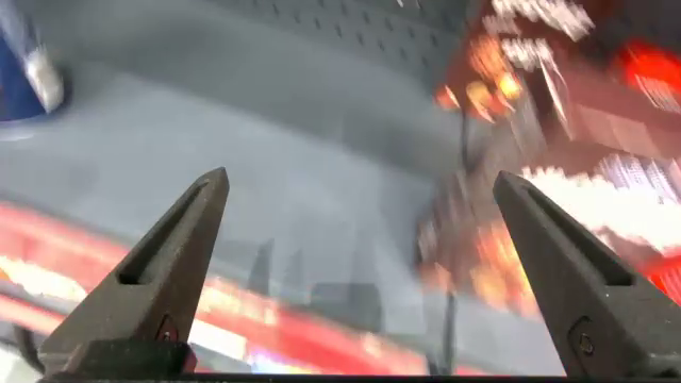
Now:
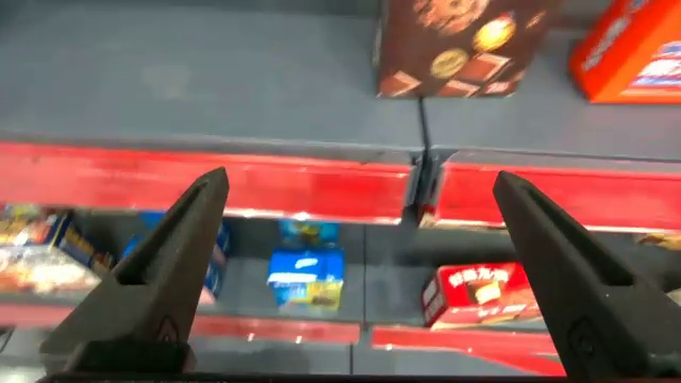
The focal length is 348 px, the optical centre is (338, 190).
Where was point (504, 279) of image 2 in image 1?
out of view
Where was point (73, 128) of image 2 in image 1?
[134, 236]
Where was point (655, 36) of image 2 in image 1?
hidden
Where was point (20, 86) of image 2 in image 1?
[98, 172]
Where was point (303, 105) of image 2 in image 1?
[345, 271]
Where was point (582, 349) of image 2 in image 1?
on the gripper
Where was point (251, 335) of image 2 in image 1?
out of view
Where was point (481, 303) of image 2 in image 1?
out of view
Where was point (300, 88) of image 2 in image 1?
[346, 249]
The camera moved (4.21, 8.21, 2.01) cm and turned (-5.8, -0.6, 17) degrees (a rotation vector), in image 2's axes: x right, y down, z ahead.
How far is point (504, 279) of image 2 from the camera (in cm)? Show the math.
Match in image 1: out of view, so can't triangulate
Estimated depth ≈ 47.7 cm
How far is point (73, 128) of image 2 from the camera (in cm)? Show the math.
Match in image 1: (134, 236)
Lens distortion: small
With the camera's turn undone = (134, 236) rotated by (5.8, 0.6, -17) degrees = (159, 256)
Parallax in y = 256 − 128 = 128 px
Pixels from centre = 256 − 190 = 66 px
Depth = (focal length × move down − pixels from centre × move ahead) / parallax = (348 × 8.21 − 66 × 2.01) / 128 = (2857.08 − 132.66) / 128 = 2724.42 / 128 = 21.3 cm
